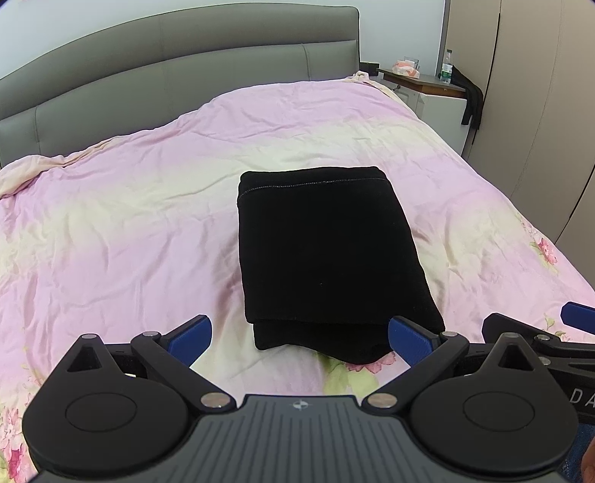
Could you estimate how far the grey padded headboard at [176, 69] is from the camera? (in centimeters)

89.3 cm

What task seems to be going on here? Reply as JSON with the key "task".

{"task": "folding a black piece of fabric on a bed"}

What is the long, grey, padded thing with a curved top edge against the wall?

A headboard

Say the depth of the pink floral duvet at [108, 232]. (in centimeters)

47.2 cm

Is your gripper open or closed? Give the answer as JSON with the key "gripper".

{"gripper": "open"}

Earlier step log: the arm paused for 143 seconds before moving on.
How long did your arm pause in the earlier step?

My arm paused for 143 seconds.

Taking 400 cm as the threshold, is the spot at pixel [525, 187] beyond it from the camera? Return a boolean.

false

